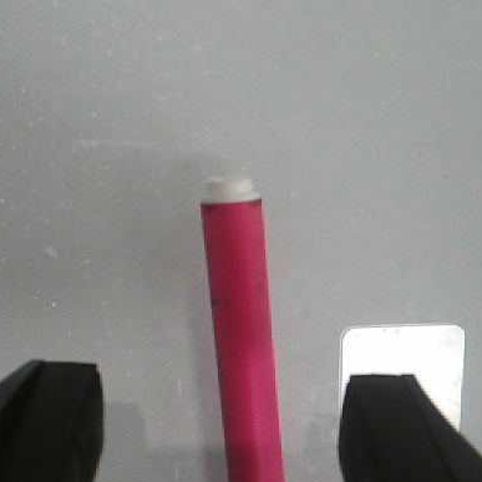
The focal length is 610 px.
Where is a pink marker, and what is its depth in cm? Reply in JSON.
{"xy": [233, 206], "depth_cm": 14.8}
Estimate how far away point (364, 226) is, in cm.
16.9
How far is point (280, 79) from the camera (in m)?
0.161
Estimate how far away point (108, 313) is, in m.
0.164
